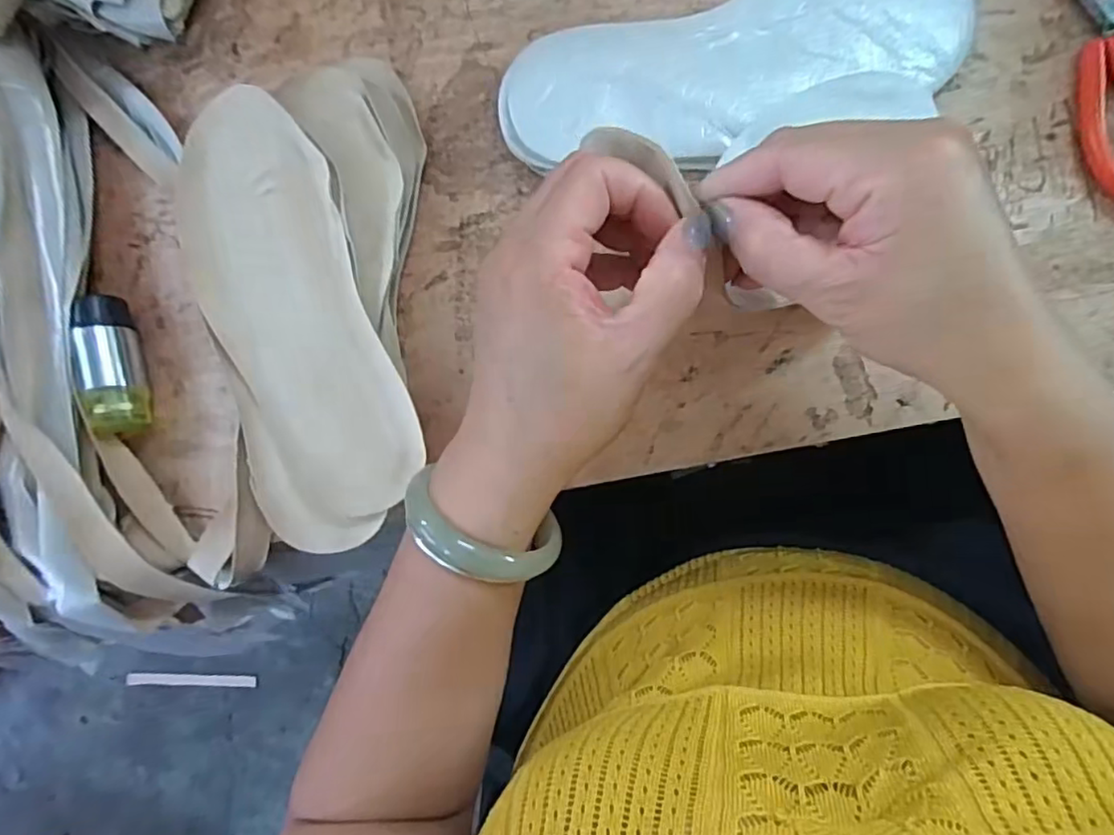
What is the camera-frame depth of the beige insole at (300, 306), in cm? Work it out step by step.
Edge pixels: (319, 67), (319, 553)
Actual size parallel to the image plane: about 26.5 cm
Size in pixels = 553 - 67 = 486 px
Focal length: about 630 px
Depth = focal length * actual size / size in pixels = 630 * 26.5 / 486 = 34.4 cm
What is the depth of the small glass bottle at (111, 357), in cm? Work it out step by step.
Edge pixels: (95, 293), (121, 438)
Actual size parallel to the image plane: about 8.7 cm
Size in pixels = sqrt((121 - 95)^2 + (438 - 293)^2) = 147 px
Depth = focal length * actual size / size in pixels = 630 * 8.7 / 147 = 37.3 cm
